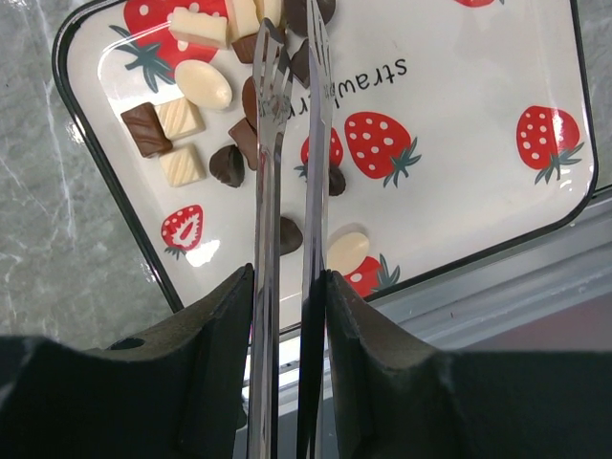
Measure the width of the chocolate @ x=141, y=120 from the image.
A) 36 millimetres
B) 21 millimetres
B)

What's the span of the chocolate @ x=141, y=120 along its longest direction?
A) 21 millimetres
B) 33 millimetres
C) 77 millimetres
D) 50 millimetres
B)

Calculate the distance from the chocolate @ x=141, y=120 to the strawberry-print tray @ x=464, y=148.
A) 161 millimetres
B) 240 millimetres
B)

